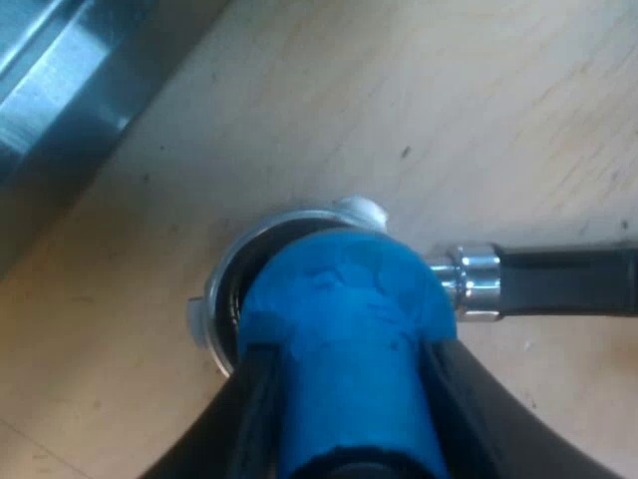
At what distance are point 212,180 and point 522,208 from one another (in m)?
0.111

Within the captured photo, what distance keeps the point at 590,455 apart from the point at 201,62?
195 millimetres

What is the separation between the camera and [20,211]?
0.525 ft

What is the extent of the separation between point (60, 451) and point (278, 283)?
112mm

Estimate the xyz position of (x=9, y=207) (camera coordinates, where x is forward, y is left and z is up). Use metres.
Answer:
(0.155, 0.080, 0.012)

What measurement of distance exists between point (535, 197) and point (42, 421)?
18.4cm

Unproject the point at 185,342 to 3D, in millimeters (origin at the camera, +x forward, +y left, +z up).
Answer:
(199, 46, -29)

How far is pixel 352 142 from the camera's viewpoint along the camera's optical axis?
212mm

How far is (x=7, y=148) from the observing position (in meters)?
0.147

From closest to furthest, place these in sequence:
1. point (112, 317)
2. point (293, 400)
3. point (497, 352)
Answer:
point (293, 400), point (112, 317), point (497, 352)

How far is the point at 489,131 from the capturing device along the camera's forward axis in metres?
0.220

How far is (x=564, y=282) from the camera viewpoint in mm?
194

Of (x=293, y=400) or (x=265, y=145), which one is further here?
(x=265, y=145)

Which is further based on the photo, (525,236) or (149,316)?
(525,236)

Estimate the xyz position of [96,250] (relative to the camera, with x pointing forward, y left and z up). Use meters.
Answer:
(0.196, 0.074, 0.001)

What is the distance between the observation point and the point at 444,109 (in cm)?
21.8

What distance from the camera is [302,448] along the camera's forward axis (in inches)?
3.33

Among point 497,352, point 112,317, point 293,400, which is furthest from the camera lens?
point 497,352

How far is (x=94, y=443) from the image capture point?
0.193 metres

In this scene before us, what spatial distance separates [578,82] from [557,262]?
77 millimetres

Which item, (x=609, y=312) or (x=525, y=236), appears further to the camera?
(x=525, y=236)

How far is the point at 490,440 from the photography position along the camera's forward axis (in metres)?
0.082

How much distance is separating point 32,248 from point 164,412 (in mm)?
67
